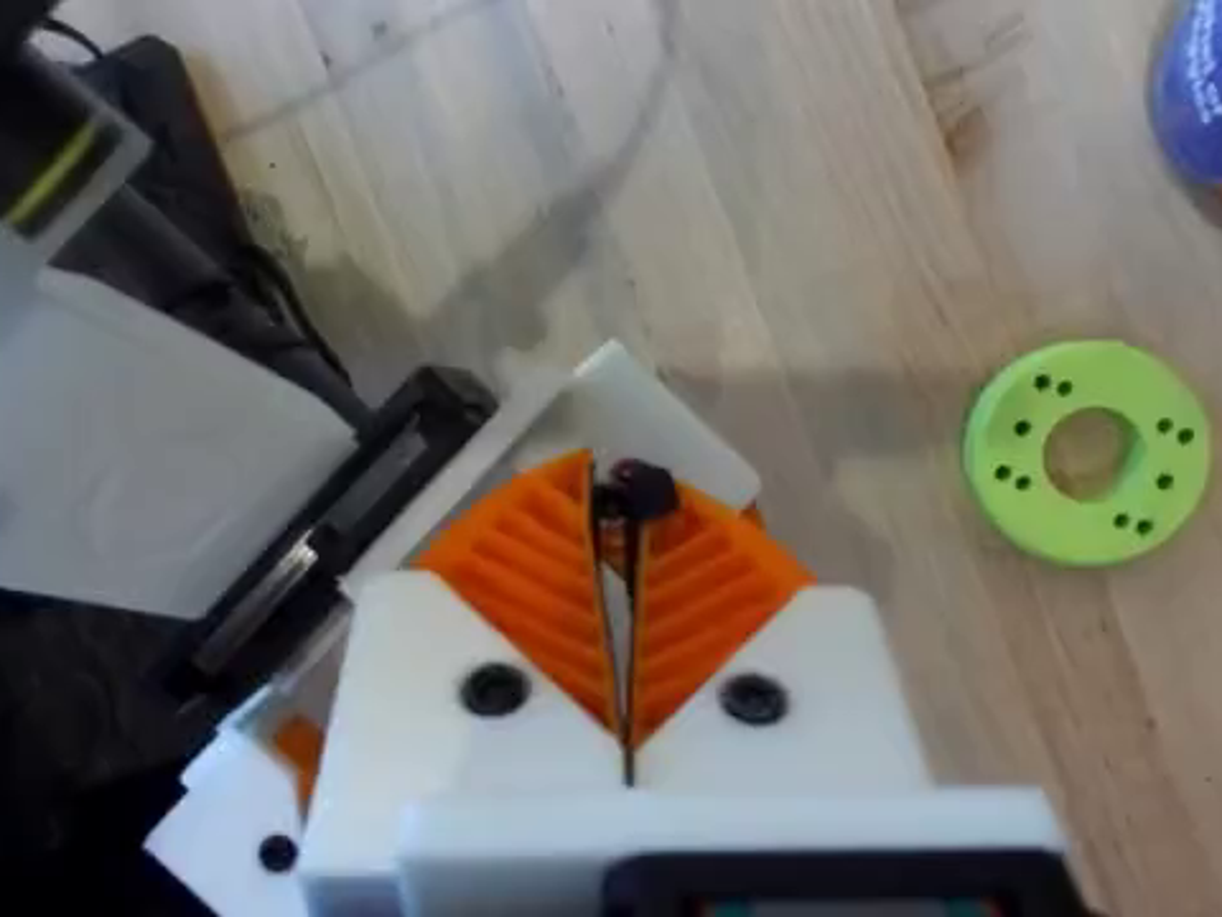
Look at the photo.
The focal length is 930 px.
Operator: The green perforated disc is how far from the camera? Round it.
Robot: Around 38 cm.
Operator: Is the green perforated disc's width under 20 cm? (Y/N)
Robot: Y.
